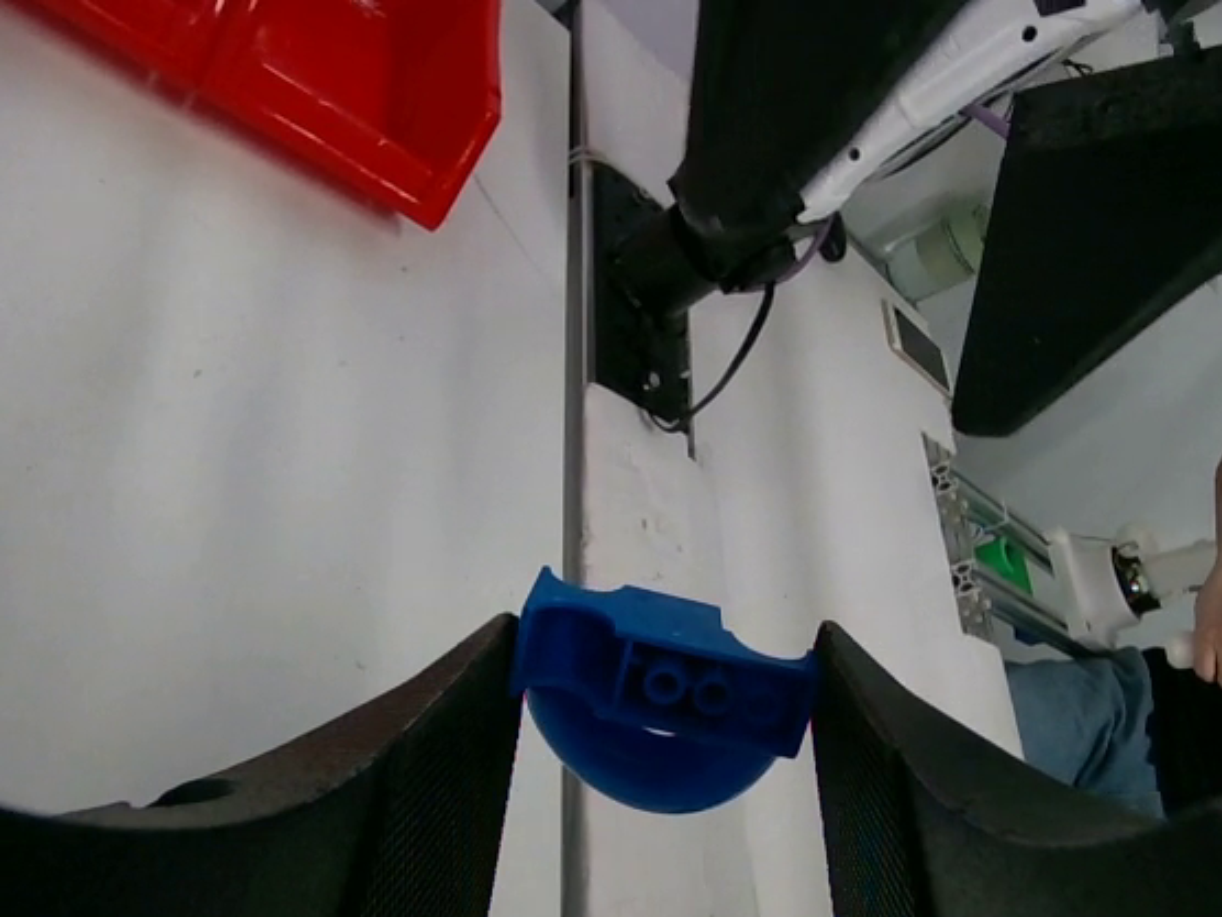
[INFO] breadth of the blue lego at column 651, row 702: 4.6 cm
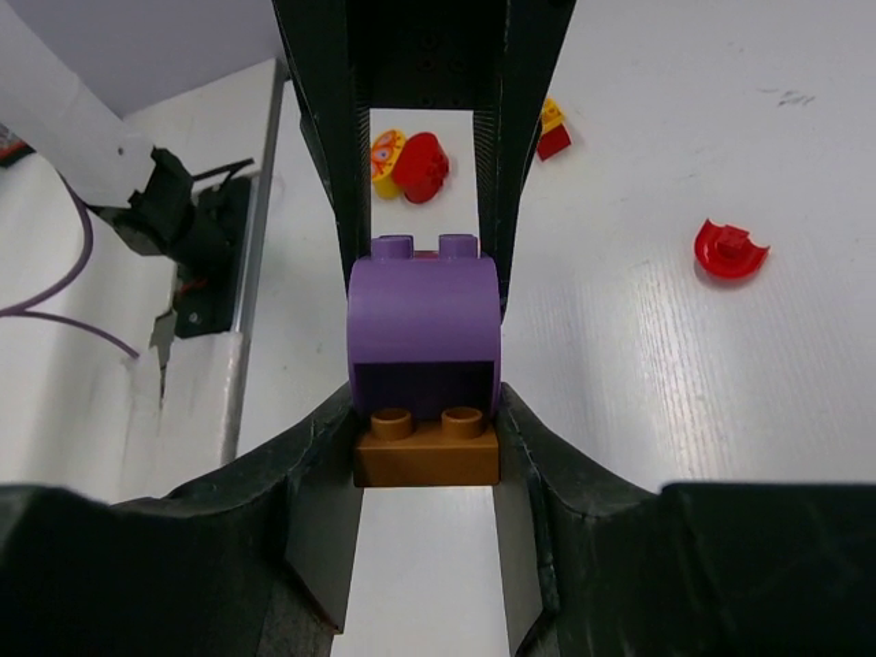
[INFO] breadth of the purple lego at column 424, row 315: 3.1 cm
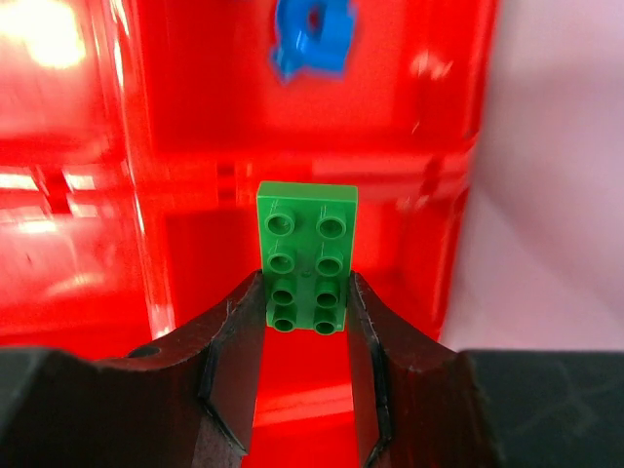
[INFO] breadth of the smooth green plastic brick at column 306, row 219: 3.0 cm
